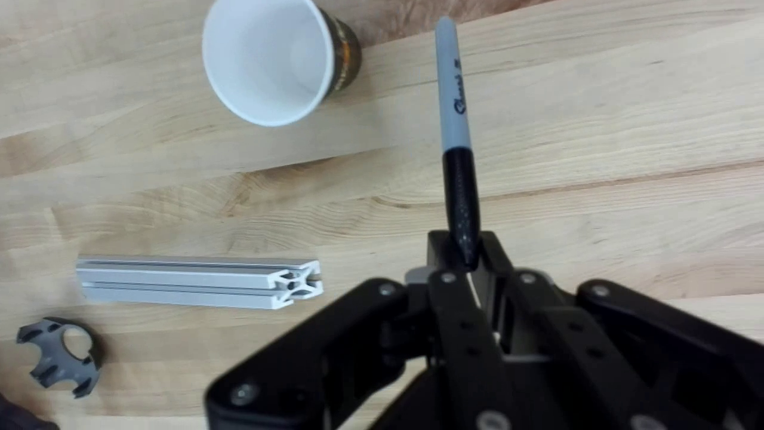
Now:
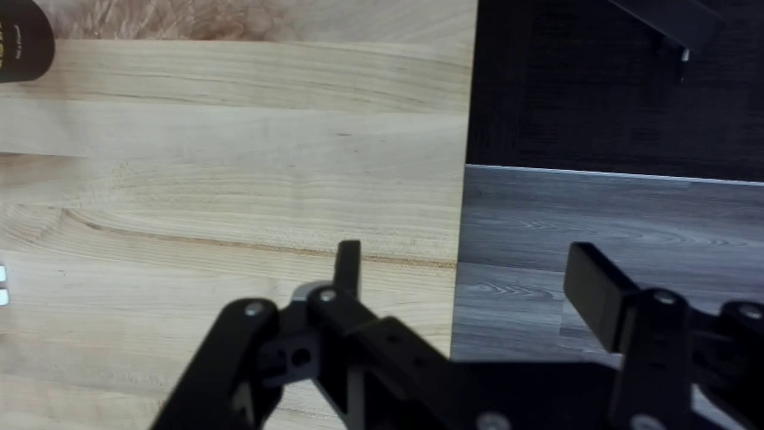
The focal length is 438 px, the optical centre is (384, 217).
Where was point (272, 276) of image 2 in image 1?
[585, 212]
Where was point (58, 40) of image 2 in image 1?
[365, 49]
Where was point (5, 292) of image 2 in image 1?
[320, 283]
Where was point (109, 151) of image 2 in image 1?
[417, 135]
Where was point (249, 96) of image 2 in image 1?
[556, 50]
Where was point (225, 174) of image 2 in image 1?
[534, 128]
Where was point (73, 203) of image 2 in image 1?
[382, 190]
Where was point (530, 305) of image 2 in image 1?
hidden
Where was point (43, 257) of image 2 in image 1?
[356, 244]
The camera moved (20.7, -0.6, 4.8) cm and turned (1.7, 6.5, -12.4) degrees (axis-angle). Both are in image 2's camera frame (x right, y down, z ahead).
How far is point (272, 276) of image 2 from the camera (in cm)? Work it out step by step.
In image 1: (585, 212)
Lens distortion: small
Without the rotation = (585, 212) rotated by (-1.7, -6.5, 12.4) degrees = (523, 261)
Disparity in x = 523 − 272 = 251 px
Pixels from centre = 523 − 384 = 139 px
Depth = (focal length × move right − pixels from centre × move ahead) / disparity = (438 × 20.7 − 139 × 4.8) / 251 = (9066.6 − 667.2) / 251 = 8399.4 / 251 = 33.5 cm
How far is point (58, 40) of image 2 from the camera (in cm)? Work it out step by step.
In image 1: (365, 49)
Lens distortion: small
Without the rotation = (365, 49) rotated by (-1.7, -6.5, 12.4) degrees = (351, 57)
Disparity in x = 351 − 58 = 293 px
Pixels from centre = 351 − 384 = -33 px
Depth = (focal length × move right − pixels from centre × move ahead) / disparity = (438 × 20.7 − (-33) × 4.8) / 293 = (9066.6 − (-158.4)) / 293 = 9225 / 293 = 31.5 cm
